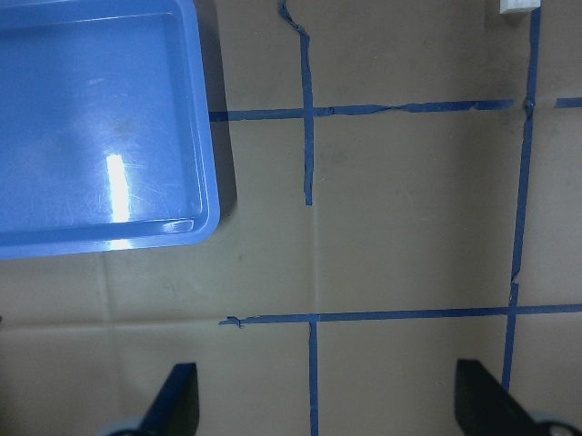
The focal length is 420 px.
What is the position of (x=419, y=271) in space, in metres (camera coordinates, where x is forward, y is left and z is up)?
(0.495, -0.148, -0.062)

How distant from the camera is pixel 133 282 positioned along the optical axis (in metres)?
0.500

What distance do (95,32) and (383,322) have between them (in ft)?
1.485

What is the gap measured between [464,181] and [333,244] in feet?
0.532

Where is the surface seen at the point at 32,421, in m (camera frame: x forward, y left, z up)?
(0.543, 0.338, -0.263)

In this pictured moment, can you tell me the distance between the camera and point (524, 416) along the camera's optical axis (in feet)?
0.364

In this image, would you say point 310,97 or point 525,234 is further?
point 525,234

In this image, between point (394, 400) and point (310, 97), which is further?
point (394, 400)

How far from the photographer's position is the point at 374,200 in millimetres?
476

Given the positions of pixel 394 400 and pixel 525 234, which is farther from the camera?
pixel 394 400

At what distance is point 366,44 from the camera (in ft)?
1.442

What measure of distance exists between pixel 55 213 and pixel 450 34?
473 mm

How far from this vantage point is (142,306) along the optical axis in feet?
1.663

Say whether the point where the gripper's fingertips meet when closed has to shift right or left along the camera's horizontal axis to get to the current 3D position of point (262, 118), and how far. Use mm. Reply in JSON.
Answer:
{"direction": "left", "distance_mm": 45}

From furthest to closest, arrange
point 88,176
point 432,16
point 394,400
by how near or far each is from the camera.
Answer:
point 394,400
point 88,176
point 432,16

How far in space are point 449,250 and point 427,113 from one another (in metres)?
0.157

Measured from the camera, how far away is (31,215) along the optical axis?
0.481 metres

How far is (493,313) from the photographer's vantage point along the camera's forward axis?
1.664 feet

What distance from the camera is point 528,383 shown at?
52.8 centimetres

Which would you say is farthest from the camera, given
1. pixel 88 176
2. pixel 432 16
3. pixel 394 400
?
pixel 394 400

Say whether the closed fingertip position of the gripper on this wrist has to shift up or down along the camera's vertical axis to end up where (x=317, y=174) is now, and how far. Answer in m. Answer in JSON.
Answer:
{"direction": "up", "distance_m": 0.106}

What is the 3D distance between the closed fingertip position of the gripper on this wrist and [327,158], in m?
0.331

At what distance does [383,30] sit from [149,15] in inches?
9.49

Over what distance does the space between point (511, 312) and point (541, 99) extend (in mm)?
248

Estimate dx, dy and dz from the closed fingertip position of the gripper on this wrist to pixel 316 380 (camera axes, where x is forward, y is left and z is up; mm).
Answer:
(367, -18, -145)

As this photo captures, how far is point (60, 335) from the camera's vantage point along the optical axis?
51.6 cm

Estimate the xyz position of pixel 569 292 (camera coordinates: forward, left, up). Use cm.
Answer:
(50.1, -32.9, -8.9)
